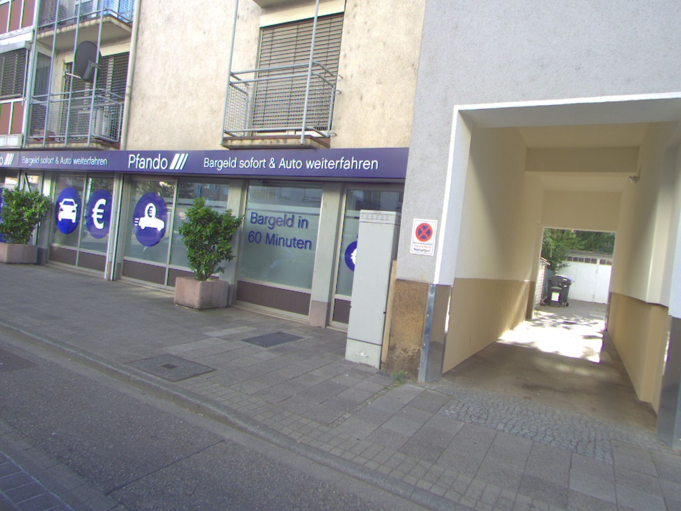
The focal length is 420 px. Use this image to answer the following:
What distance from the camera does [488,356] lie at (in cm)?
671

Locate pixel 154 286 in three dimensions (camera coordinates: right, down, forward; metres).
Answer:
(-4.10, 0.68, 9.59)

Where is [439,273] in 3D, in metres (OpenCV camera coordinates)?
(1.14, 0.20, 4.79)

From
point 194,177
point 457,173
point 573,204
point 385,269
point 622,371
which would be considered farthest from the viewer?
point 573,204

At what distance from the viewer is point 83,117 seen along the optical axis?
34.3 feet

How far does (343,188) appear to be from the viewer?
723 centimetres

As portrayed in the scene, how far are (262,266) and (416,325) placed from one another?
4236 mm

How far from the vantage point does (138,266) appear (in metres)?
9.94

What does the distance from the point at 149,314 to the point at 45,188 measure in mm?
7525

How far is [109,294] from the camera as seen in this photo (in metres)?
8.59

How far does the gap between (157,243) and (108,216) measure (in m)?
1.99

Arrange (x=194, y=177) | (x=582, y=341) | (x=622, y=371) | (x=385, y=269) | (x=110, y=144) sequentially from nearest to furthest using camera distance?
(x=385, y=269), (x=622, y=371), (x=194, y=177), (x=582, y=341), (x=110, y=144)

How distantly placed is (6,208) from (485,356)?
14.4 m

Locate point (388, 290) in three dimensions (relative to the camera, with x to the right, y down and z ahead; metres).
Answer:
(0.60, 0.41, 5.16)

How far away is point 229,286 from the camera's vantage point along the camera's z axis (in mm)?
8369

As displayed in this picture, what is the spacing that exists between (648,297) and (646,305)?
822 millimetres

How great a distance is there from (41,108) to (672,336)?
14.0 meters

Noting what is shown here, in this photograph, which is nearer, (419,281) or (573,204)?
(419,281)

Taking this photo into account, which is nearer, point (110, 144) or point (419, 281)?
point (419, 281)

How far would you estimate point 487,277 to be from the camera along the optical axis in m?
7.06

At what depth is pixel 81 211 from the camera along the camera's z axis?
37.0 ft

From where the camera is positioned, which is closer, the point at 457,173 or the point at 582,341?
the point at 457,173

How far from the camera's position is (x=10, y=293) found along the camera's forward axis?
783 cm
